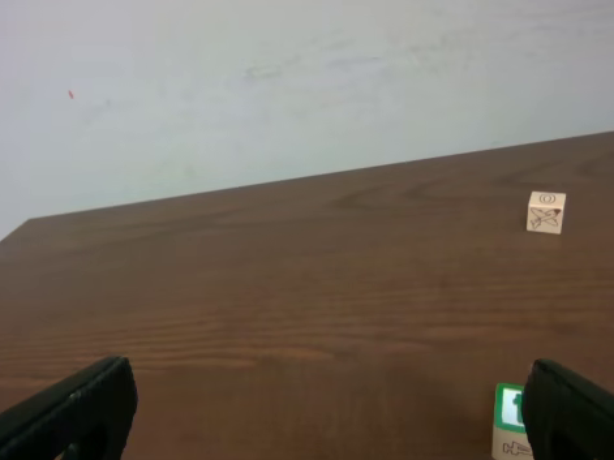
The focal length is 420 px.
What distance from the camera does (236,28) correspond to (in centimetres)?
55.9

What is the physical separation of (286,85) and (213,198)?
0.19 meters

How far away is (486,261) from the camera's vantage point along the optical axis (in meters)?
0.38

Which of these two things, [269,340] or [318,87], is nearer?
[269,340]

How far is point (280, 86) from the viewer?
1.945 ft

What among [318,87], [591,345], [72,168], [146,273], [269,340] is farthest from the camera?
[72,168]

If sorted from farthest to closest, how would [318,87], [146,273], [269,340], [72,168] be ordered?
[72,168] → [318,87] → [146,273] → [269,340]

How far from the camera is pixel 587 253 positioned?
0.36 m

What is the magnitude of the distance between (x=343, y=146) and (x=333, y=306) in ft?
1.07

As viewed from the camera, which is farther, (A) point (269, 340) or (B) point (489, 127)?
(B) point (489, 127)

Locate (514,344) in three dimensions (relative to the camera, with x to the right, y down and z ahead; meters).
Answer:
(0.148, 0.082, 0.295)

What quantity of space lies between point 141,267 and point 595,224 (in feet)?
1.58

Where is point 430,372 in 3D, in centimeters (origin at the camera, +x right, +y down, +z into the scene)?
(8.6, 9.9, 29.0)

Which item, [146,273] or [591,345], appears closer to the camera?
[591,345]

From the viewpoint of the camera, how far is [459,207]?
469 millimetres

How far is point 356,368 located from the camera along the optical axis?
307mm

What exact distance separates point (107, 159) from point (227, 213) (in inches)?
9.58

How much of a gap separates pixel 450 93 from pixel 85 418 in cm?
59.6

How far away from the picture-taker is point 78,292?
0.48m

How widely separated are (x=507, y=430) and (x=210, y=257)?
351 millimetres

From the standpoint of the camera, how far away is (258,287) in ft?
1.37

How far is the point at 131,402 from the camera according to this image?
0.10 meters

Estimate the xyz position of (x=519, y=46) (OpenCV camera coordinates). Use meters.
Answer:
(0.278, -0.240, 0.538)
